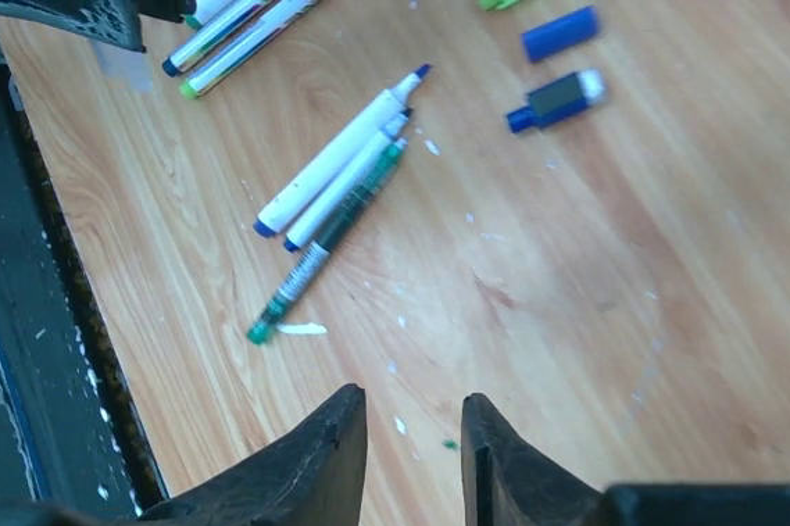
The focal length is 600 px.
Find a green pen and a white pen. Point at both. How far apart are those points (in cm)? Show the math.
Green pen: at (345, 215), depth ≈ 27.6 cm
White pen: at (300, 235), depth ≈ 28.0 cm
Difference across the image ≈ 2.3 cm
Depth difference = 28.0 - 27.6 = 0.4 cm
Distance = sqrt(difference across the image^2 + depth difference^2) = sqrt(2.3^2 + 0.4^2) = 2.3 cm
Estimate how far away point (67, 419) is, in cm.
34.2
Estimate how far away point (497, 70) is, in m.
0.260
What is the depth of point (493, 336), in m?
0.254
